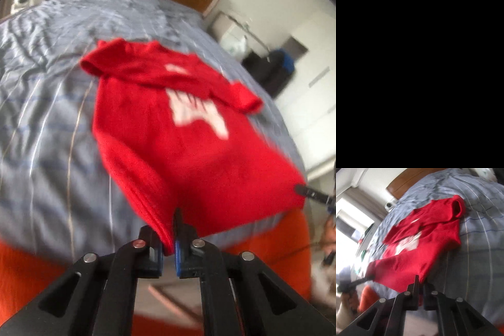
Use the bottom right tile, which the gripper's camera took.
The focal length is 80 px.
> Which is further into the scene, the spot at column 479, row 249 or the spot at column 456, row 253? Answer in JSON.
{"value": "spot at column 456, row 253"}
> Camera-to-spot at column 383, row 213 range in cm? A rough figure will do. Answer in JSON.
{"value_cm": 211}
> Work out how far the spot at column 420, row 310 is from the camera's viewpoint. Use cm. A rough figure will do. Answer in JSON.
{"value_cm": 17}
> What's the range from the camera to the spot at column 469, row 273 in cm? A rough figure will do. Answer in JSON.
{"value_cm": 13}
